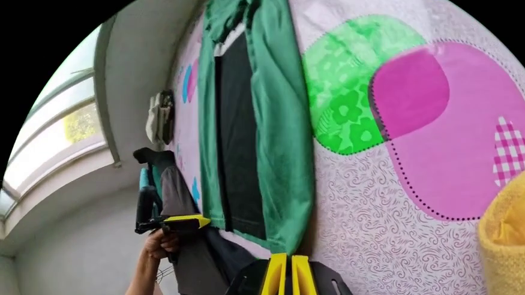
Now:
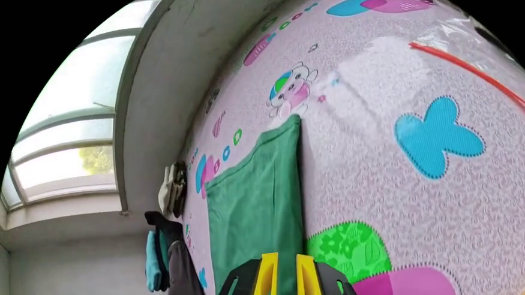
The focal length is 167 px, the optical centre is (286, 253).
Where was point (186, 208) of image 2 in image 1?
[175, 130]
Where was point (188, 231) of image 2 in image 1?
[178, 151]
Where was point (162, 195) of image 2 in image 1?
[149, 124]
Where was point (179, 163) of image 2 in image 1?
[165, 91]
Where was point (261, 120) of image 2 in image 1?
out of view
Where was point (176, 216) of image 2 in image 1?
[167, 143]
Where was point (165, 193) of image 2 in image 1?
[152, 120]
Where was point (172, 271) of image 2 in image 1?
[164, 196]
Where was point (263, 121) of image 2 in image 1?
out of view
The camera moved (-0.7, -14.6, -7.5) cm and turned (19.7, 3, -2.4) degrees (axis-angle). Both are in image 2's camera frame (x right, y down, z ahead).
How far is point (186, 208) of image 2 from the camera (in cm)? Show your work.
Same point in image 1: (175, 130)
Lens distortion: too large to triangulate
Estimated depth ≈ 75.4 cm
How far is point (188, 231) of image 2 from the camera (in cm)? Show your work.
Same point in image 1: (178, 151)
Lens distortion: too large to triangulate
Estimated depth ≈ 74.4 cm
